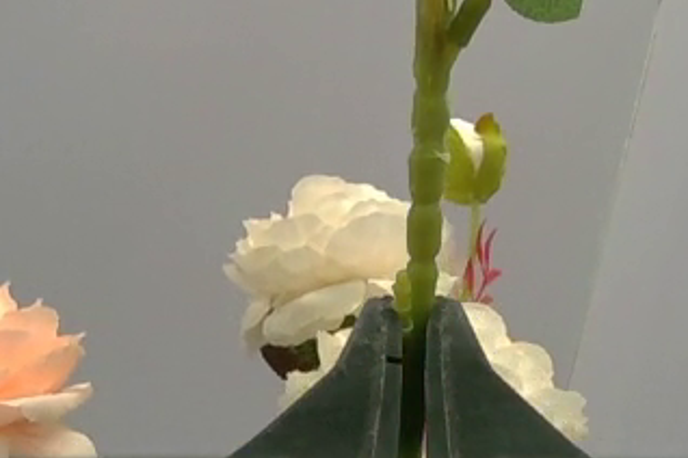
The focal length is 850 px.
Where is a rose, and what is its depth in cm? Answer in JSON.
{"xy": [306, 264], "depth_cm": 24.2}
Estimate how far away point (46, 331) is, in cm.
18.4
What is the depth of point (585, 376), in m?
0.556
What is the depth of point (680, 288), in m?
0.492
